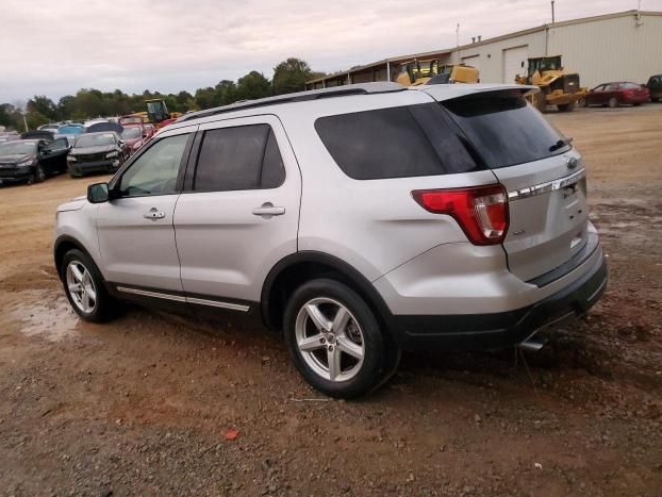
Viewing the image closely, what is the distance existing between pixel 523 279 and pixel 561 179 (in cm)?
66

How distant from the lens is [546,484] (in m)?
2.61

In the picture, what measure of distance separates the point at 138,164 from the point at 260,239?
1.63m

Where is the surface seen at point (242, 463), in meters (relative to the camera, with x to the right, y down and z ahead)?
(-0.48, 1.15, 2.98)

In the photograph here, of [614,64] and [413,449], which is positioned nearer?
[413,449]

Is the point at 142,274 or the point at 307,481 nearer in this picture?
the point at 307,481

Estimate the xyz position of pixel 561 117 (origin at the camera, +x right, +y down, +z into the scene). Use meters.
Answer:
(11.33, -6.44, 27.39)

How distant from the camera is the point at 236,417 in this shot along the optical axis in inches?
135

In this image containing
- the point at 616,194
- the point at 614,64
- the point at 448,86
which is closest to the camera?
the point at 448,86

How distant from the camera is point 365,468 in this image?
285 cm

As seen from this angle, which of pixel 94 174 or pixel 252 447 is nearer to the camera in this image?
pixel 252 447

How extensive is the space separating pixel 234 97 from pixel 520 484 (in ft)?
227

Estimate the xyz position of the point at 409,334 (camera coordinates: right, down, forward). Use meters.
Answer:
(0.42, 0.46, 3.00)

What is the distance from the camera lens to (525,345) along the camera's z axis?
299cm

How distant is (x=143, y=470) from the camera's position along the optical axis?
117 inches

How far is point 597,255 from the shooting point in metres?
3.51

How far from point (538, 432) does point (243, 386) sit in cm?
190

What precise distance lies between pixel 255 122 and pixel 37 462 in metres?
2.41

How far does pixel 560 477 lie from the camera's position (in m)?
2.65

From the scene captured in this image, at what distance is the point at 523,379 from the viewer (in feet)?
11.5

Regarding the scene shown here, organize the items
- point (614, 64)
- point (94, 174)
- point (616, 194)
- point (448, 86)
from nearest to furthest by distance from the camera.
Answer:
point (448, 86) → point (616, 194) → point (94, 174) → point (614, 64)

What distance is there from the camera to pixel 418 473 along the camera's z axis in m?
2.79

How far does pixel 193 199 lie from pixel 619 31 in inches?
1559
